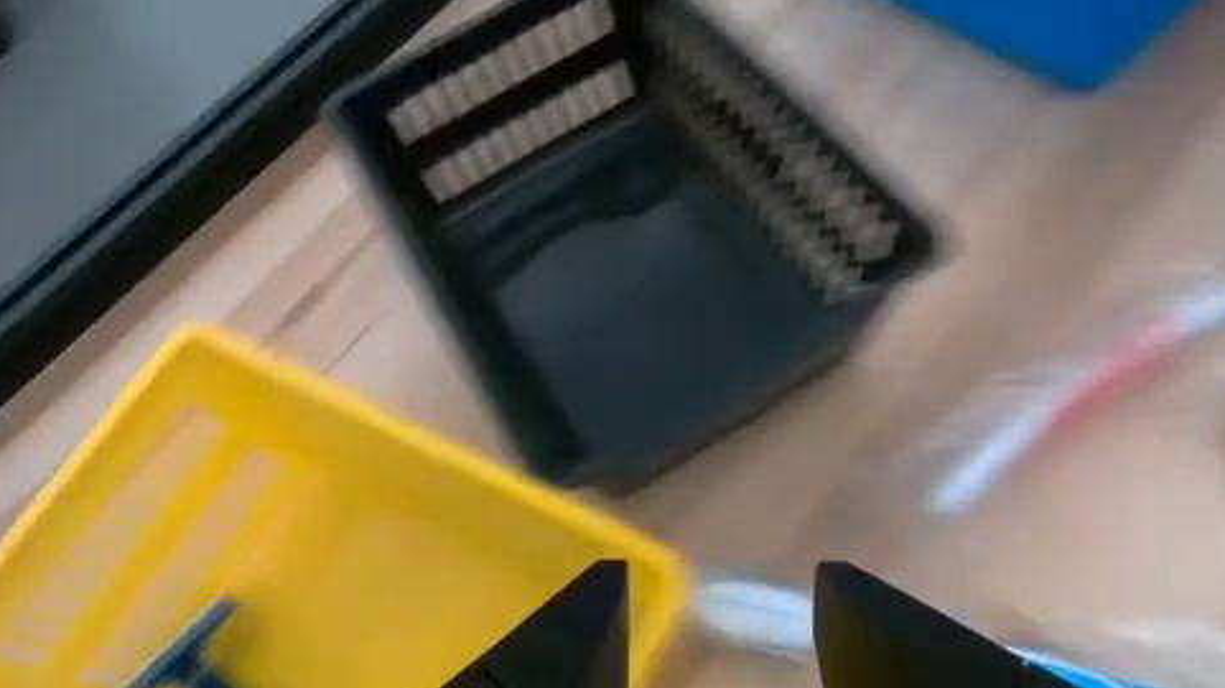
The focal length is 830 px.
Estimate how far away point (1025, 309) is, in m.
0.243
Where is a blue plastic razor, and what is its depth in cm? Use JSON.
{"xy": [177, 668], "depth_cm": 22.0}
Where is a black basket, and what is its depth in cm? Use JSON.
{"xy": [663, 248], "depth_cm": 27.1}
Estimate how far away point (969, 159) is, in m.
0.269
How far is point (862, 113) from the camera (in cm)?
28.4
